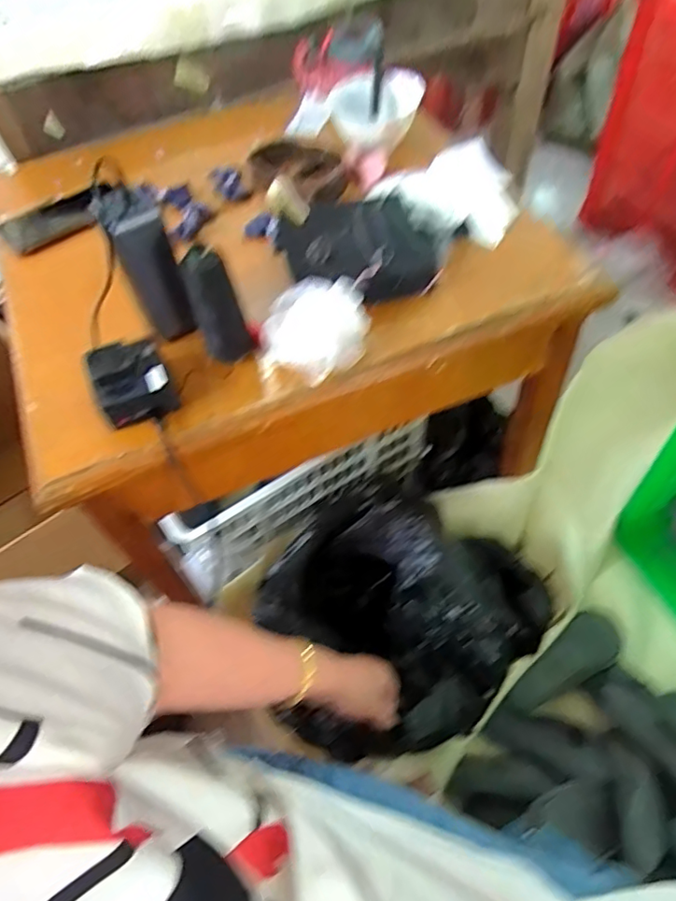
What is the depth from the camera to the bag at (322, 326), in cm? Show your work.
Opposite edges: (261, 332), (368, 332)
Real span parallel to the image plane ≈ 10.4 cm
Span in pixels = 368 - 261 = 107 px
Focal length ≈ 550 px
Distance from the camera = focal length × real span / span in pixels = 550 × 10.4 / 107 = 53.5 cm
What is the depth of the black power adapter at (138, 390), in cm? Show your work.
Opposite edges: (116, 342), (140, 423)
Real span parallel to the image plane ≈ 8.0 cm
Span in pixels = √((140 - 116)² + (423 - 342)²) = 84 px
Distance from the camera = focal length × real span / span in pixels = 550 × 8.0 / 84 = 52.4 cm
